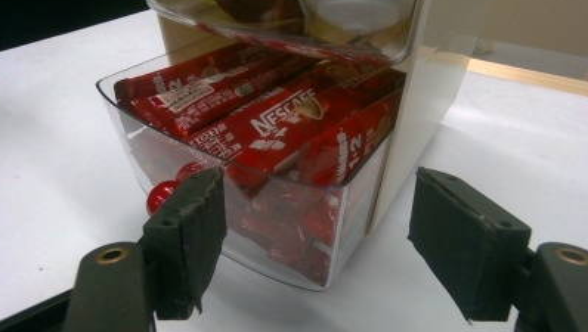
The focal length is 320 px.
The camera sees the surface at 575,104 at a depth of 28.7 cm.
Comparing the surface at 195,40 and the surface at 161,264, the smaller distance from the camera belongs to the surface at 161,264.
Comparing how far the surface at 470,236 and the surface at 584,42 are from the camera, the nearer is the surface at 470,236.
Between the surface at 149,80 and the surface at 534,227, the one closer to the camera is the surface at 149,80.
